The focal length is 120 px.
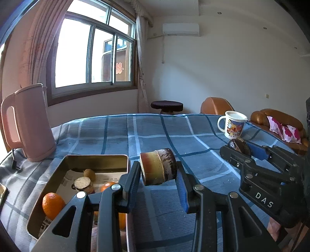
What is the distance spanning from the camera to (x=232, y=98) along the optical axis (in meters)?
2.102

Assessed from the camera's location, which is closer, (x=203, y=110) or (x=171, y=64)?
(x=203, y=110)

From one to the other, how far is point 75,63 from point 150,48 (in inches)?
73.18

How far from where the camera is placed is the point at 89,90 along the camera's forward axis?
1.205 m

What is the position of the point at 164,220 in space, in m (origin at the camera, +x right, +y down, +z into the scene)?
(0.013, 0.129, 0.143)

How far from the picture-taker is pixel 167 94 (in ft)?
8.301

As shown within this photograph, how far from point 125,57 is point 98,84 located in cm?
100.7

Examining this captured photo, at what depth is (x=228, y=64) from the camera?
185.4 centimetres

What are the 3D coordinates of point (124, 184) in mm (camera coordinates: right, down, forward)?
(-24, 39, 82)

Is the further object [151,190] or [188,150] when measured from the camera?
[188,150]

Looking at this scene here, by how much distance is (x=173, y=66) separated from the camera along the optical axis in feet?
7.396

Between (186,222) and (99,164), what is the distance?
0.663ft

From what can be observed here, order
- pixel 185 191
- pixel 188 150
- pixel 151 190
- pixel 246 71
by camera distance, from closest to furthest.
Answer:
pixel 185 191
pixel 151 190
pixel 188 150
pixel 246 71

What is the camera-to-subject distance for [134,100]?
232.9 centimetres

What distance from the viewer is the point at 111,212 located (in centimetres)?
5.3

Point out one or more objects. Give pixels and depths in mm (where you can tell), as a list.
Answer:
- pink kettle [31,124]
- open metal tin [97,156]: 219 mm
- brown sofa [277,120]
- dark stool [166,106]: 2094 mm
- small tan fruit [89,173]: 197 mm
- short brown-and-yellow cane segment [158,169]: 100 mm

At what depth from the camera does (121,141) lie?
0.360m

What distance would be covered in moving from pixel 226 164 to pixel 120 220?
26.7 cm
